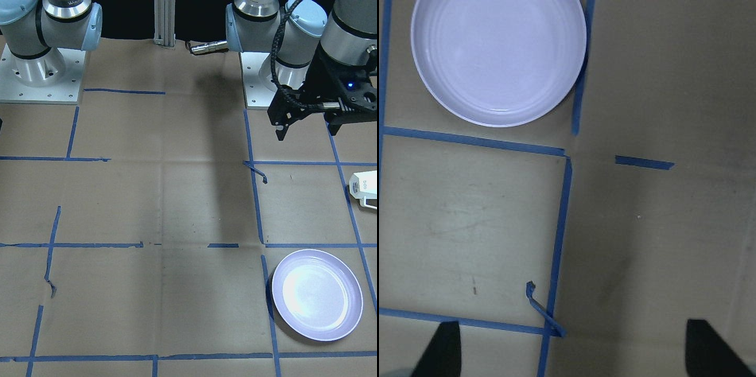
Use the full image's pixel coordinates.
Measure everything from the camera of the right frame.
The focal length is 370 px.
Estimate the gripper-frame move that brings the fingertips to the plate near (498, 60).
Answer: left 7.0 cm / up 18.5 cm / forward 30.1 cm
